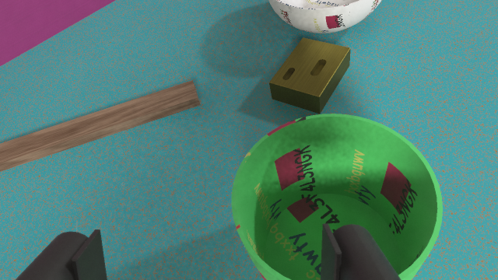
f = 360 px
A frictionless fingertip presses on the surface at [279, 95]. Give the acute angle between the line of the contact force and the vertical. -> 90 deg
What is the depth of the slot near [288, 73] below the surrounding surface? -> 0.4 centimeters
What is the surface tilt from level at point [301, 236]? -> 0 deg
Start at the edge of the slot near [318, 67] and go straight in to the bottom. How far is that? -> 0.6 centimeters
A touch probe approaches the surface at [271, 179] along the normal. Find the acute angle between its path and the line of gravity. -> 88 deg
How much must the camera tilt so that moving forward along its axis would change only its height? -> 39 deg
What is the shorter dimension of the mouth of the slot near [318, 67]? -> 0.7 centimeters
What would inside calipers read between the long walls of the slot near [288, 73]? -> 0.6 centimeters
